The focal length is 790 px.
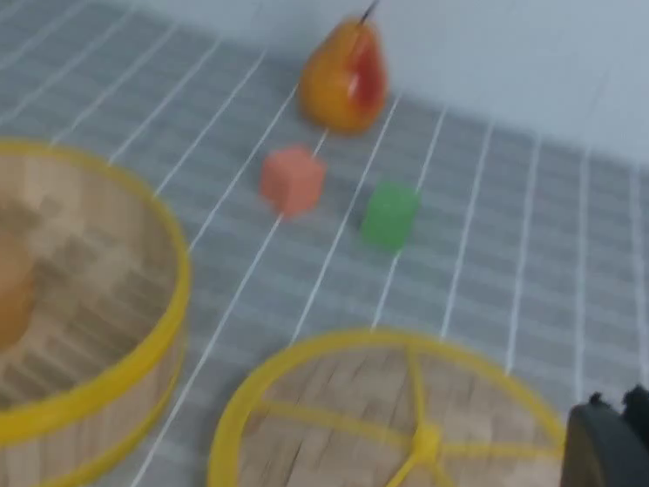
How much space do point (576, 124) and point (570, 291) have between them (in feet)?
0.764

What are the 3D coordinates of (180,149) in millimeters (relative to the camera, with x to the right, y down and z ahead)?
(-122, -80, 671)

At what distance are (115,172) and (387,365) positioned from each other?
21.7cm

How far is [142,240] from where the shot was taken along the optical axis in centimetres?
51.4

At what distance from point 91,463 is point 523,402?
0.257 metres

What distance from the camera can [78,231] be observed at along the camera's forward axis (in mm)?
528

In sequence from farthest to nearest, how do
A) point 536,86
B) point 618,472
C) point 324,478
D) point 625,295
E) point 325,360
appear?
1. point 536,86
2. point 625,295
3. point 325,360
4. point 324,478
5. point 618,472

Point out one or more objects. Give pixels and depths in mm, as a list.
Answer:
- lid (344, 475): 412 mm

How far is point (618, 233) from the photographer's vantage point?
2.253ft

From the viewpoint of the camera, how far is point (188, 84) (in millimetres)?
754

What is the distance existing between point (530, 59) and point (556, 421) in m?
0.398

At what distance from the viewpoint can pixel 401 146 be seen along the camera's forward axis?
0.735 m

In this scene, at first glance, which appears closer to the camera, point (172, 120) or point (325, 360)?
point (325, 360)

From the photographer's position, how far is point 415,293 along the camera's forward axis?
581 mm

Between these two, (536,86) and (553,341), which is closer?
(553,341)

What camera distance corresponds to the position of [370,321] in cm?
55.0

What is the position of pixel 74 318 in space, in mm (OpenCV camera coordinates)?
(-150, 45, 470)

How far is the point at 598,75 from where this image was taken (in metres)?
0.749
